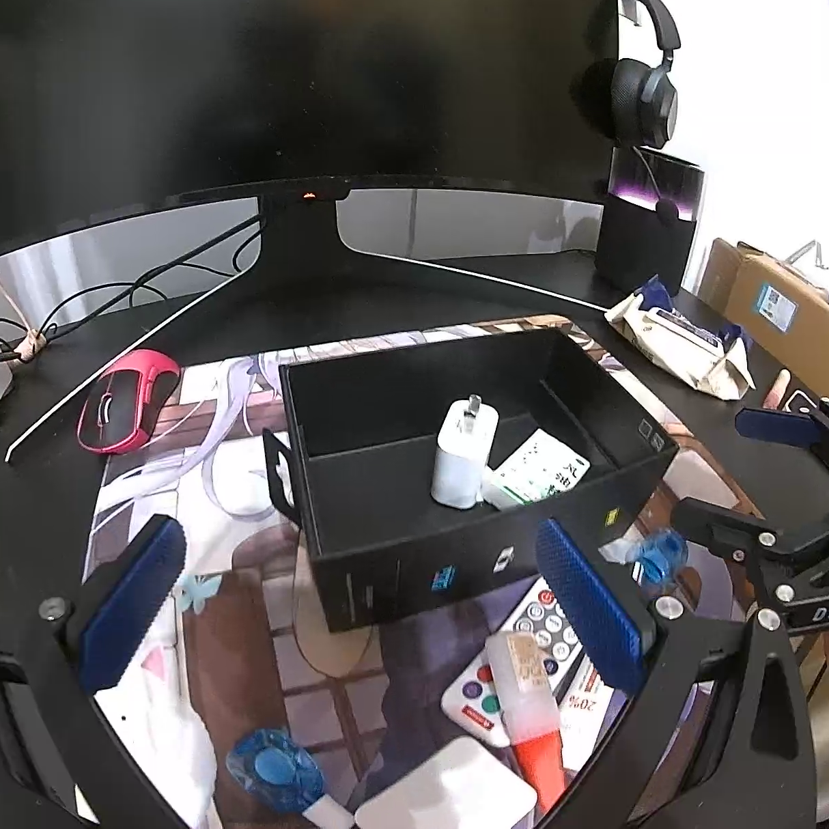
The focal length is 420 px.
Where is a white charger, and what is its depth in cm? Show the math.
Pixel: (463, 454)
Edges: (437, 447), (489, 455)
Size in the image = √((489 − 437)² + (455 − 447)²) = 53 px
Actual size ≈ 2.6 cm
Distance from the camera = focal length × actual size ÷ size in the image = 420 × 2.6 ÷ 53 = 20.6 cm
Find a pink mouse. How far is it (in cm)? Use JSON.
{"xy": [125, 403], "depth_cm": 25.9}
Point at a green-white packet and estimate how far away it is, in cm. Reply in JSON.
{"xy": [538, 471], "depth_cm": 21.6}
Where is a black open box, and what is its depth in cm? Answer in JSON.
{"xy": [623, 488], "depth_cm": 15.7}
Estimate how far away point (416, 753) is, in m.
0.123
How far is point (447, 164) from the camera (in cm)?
29.8
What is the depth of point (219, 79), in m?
0.217
